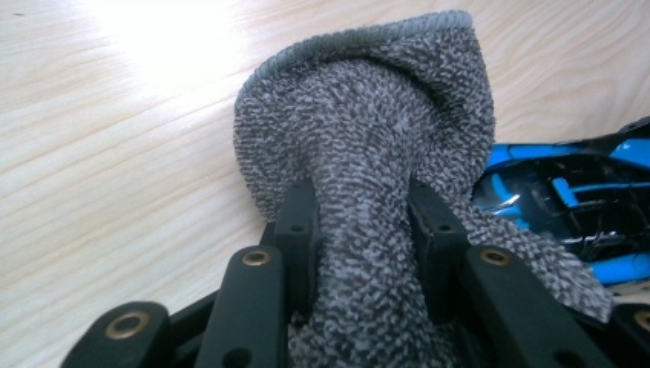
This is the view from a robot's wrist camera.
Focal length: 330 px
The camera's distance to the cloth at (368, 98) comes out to nine centimetres.
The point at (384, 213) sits eight centimetres from the camera.
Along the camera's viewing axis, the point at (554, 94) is twenty-one centimetres out.
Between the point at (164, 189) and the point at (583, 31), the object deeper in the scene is the point at (583, 31).
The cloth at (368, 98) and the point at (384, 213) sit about three centimetres from each other.
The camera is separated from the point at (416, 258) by seven centimetres.
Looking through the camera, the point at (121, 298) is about eleven centimetres away.
